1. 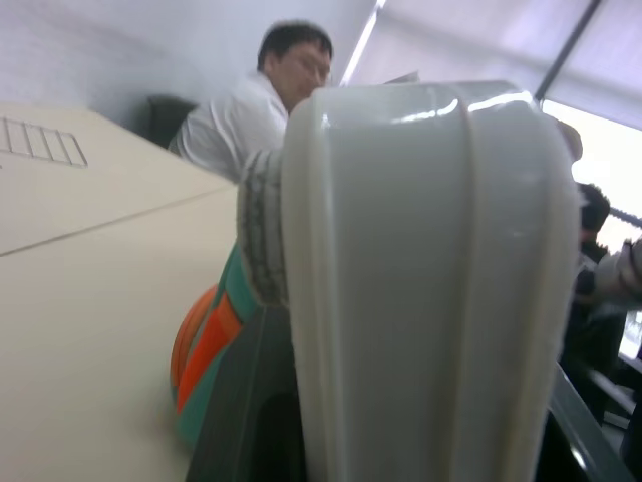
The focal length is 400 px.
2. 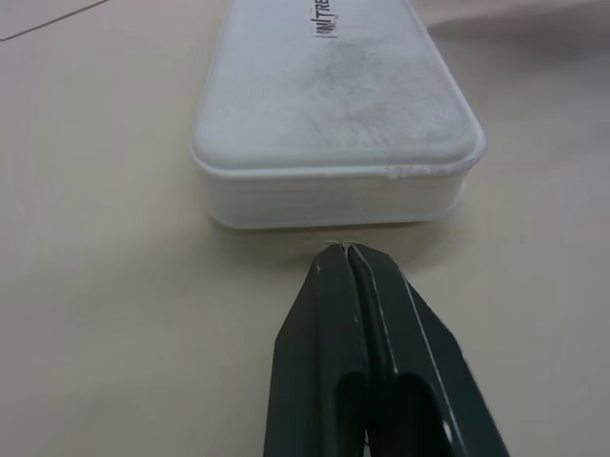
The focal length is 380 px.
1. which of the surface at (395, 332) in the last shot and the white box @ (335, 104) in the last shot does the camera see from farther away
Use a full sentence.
Between the surface at (395, 332) in the last shot and the white box @ (335, 104) in the last shot, the one lying at greater depth is the white box @ (335, 104) in the last shot.
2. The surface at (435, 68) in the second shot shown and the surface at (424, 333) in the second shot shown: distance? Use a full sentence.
Between the surface at (435, 68) in the second shot shown and the surface at (424, 333) in the second shot shown, the distance is 7.9 cm.
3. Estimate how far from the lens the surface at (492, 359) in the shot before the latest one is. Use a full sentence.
The z-distance from the camera to the surface at (492, 359) in the shot before the latest one is 5.9 cm.
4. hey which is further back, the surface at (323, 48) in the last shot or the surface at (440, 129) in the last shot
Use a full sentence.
Of the surface at (323, 48) in the last shot and the surface at (440, 129) in the last shot, the one with the larger depth is the surface at (323, 48) in the last shot.
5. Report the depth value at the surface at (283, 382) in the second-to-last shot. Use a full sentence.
The distance from the camera to the surface at (283, 382) in the second-to-last shot is 6.2 cm.
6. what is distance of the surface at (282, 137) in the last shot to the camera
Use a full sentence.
The image puts the surface at (282, 137) in the last shot at a depth of 9.3 cm.
